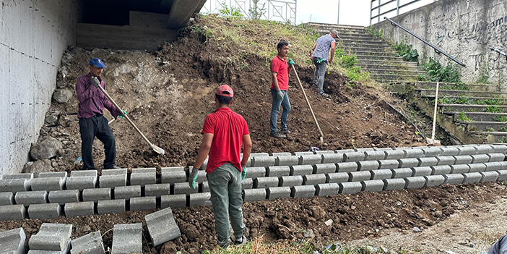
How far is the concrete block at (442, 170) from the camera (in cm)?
567.2
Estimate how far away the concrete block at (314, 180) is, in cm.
491.8
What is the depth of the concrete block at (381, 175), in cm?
525.0
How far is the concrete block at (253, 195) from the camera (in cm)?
457.0
